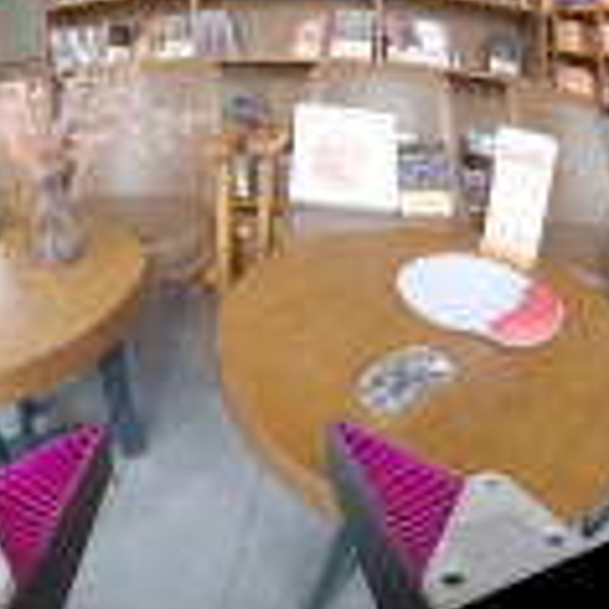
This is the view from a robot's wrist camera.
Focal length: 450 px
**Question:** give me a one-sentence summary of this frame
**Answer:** A two-jawed gripper with magenta ribbed inner faces is in front of round wooden tables, with chairs and bookshelves behind them.

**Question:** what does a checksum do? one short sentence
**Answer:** It helps detect whether data was changed or corrupted.

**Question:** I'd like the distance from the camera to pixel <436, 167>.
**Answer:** 121.0 centimetres

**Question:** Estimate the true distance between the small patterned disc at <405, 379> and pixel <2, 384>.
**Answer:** 43.4 centimetres

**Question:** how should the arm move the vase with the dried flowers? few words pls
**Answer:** Grip the vase gently, keep upright

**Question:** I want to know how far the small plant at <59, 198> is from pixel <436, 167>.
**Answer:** 99.4 centimetres

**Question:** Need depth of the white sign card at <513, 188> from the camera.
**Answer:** 69.6 centimetres

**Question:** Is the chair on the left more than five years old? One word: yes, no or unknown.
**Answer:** Unknown

